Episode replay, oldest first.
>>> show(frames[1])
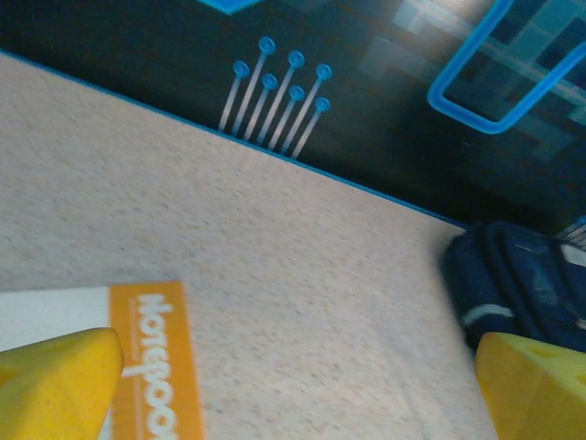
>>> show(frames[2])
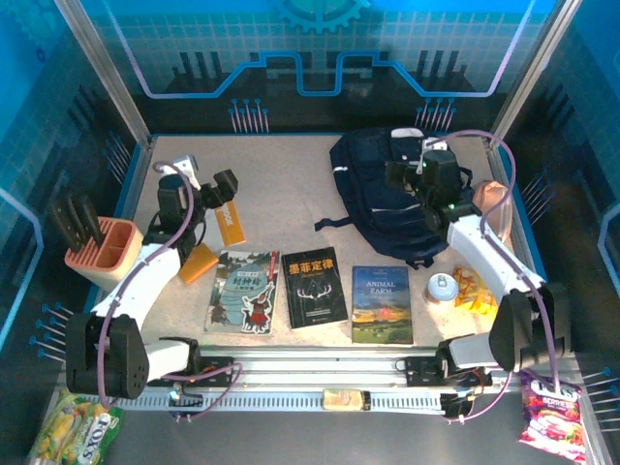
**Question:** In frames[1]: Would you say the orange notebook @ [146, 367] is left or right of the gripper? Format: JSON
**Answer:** {"result": "left"}

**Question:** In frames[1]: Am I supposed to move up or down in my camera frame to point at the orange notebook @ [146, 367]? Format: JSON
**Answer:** {"result": "down"}

